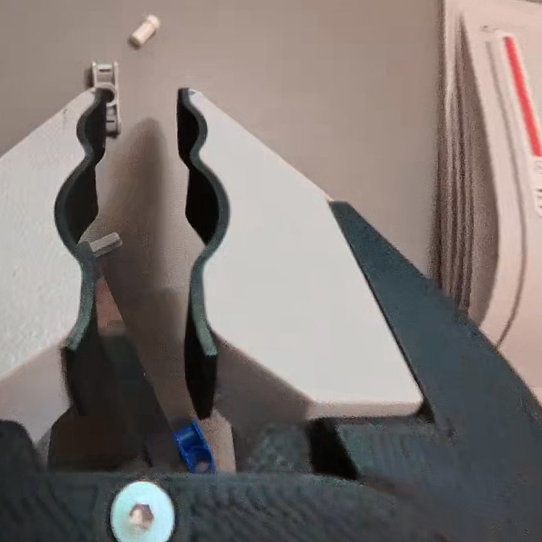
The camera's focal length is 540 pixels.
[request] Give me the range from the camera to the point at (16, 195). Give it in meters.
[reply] I'd estimate 0.086 m.
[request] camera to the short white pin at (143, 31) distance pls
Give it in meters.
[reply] Somewhere near 0.154 m.
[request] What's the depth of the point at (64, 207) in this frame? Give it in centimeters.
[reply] Close to 8.8 cm.
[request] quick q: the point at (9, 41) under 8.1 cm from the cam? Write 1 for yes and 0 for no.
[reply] 0
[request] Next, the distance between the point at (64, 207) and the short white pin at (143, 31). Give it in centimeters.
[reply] I get 9.3 cm.
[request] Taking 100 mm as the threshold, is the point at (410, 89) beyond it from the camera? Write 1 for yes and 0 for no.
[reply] 1
